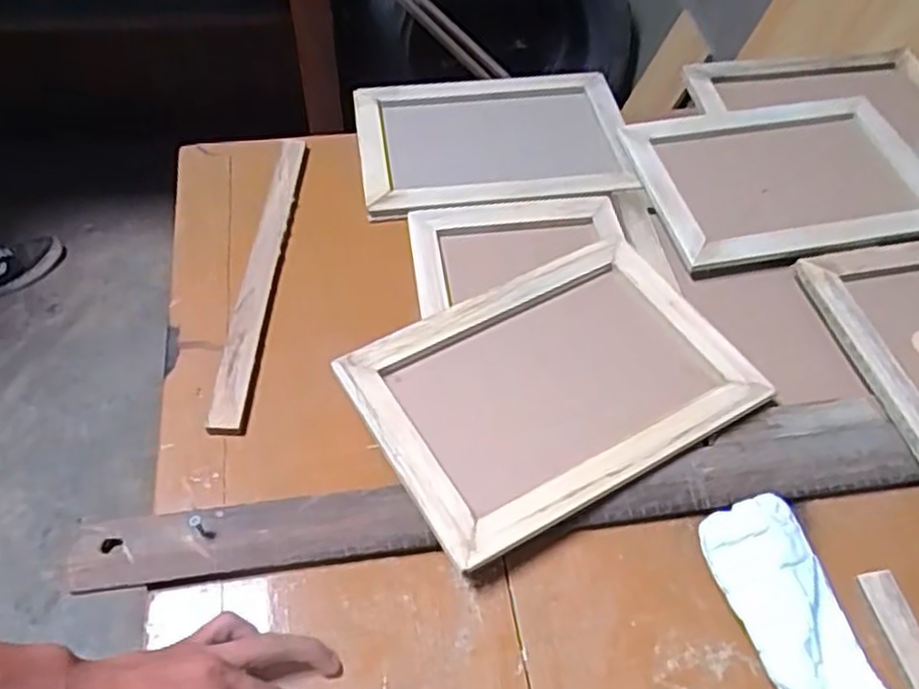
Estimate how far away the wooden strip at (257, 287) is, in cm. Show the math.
Endpoints: (289, 139), (222, 434)
True span ≈ 28.1 cm
Span in pixels = √((289 − 222)² + (434 − 139)²) = 303 px
Focal length ≈ 750 px
Distance = focal length × true span ÷ span in pixels = 750 × 28.1 ÷ 303 = 69.6 cm
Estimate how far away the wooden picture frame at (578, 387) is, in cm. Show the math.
Endpoints: (394, 471), (688, 303)
True span ≈ 27.6 cm
Span in pixels = √((688 − 394)² + (471 − 303)²) = 339 px
Distance = focal length × true span ÷ span in pixels = 750 × 27.6 ÷ 339 = 61.1 cm
